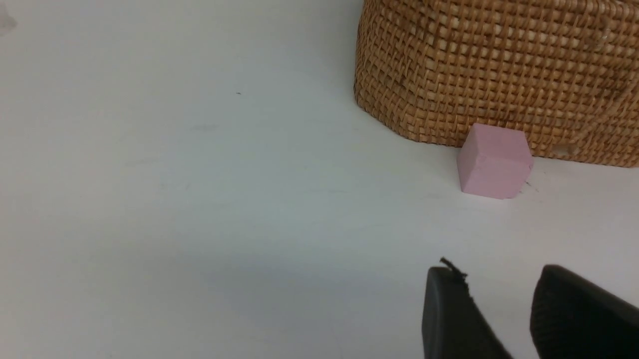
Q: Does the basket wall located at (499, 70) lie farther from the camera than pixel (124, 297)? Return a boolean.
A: true
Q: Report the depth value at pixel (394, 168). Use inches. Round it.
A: 12 in
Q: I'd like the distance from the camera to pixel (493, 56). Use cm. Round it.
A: 29 cm
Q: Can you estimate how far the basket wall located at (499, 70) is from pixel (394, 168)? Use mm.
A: 92 mm
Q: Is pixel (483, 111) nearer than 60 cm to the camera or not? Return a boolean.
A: true
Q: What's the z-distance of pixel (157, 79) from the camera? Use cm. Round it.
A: 36 cm
